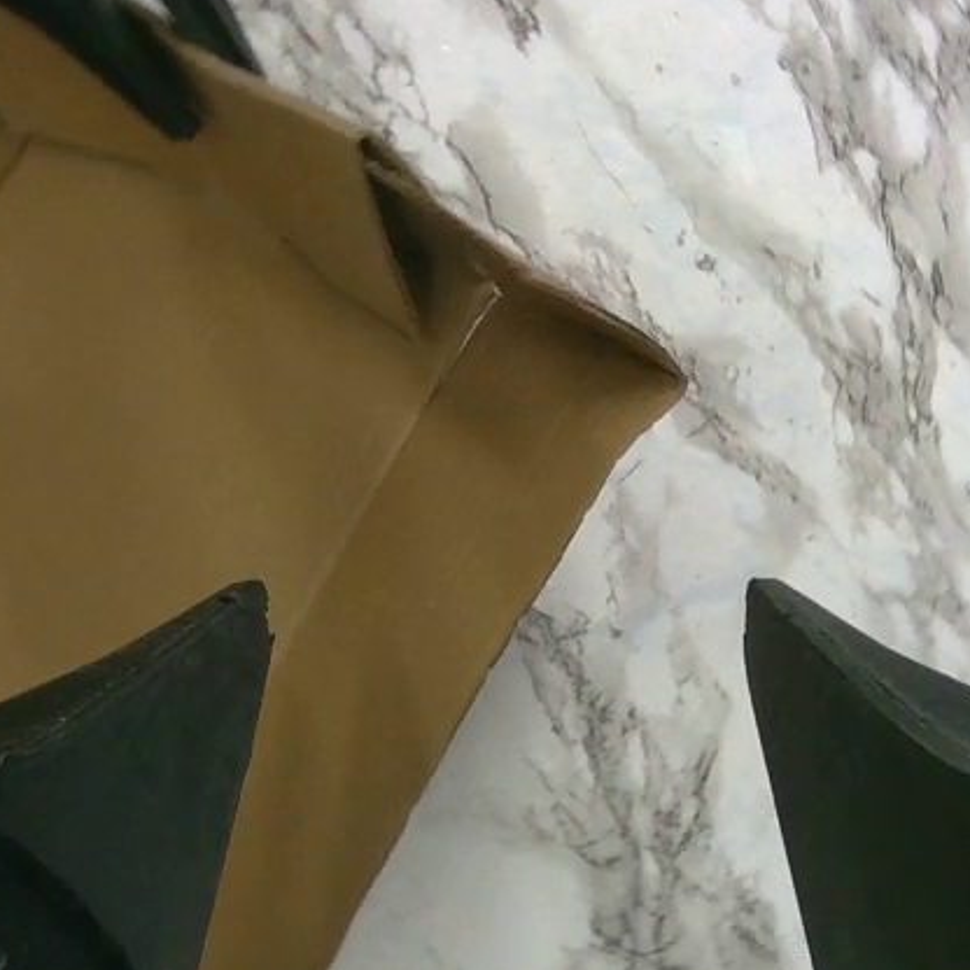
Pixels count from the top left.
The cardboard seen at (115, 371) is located 17.0cm from the end effector's fingertips.
